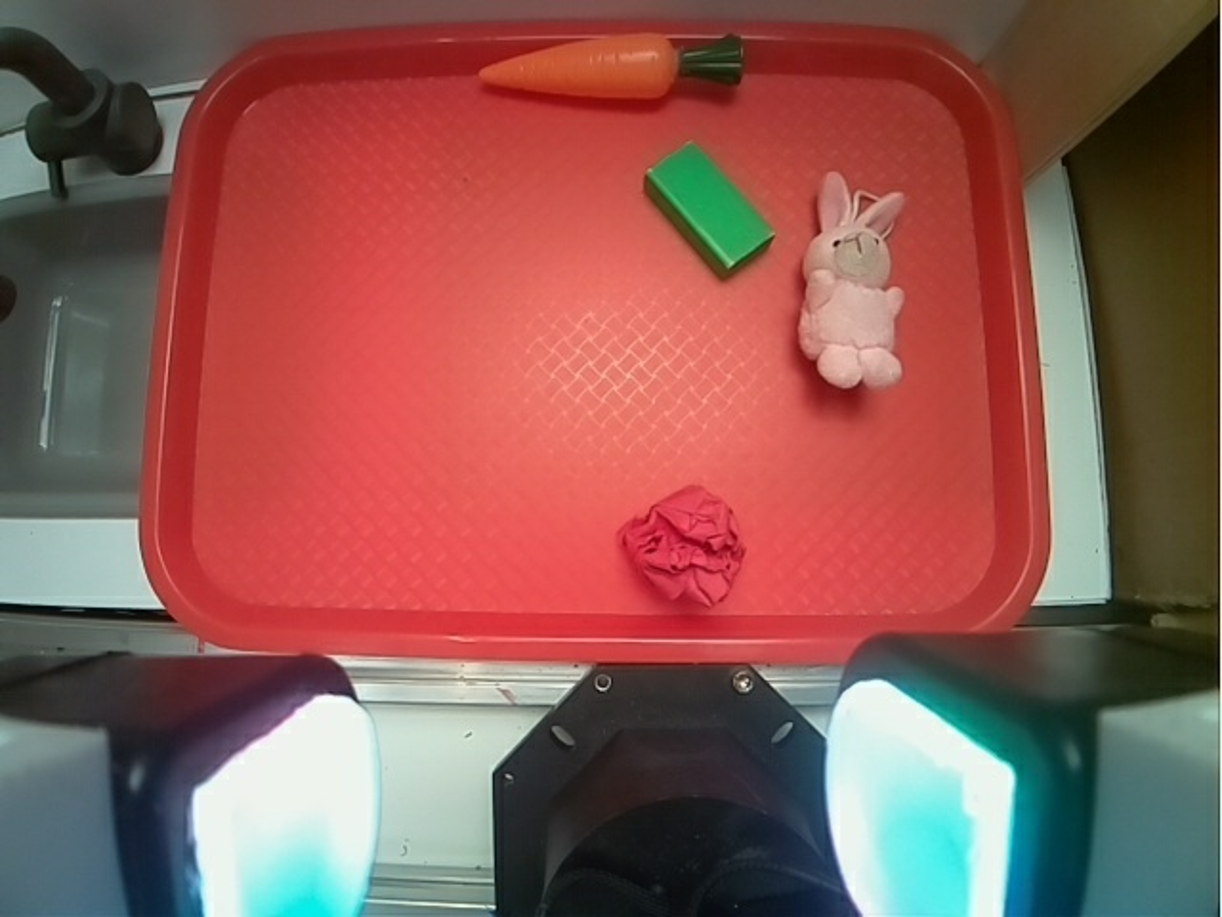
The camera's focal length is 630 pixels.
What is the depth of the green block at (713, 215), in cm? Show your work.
Actual span ≈ 6.6 cm
Edges: (663, 159), (750, 256)
Span in pixels = √((750 - 663)² + (256 - 159)²) = 130 px
Distance = focal length · actual span / span in pixels = 630 · 6.6 / 130 = 32.0 cm
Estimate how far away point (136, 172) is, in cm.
34.4
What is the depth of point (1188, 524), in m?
0.256
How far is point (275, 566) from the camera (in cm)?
31.1
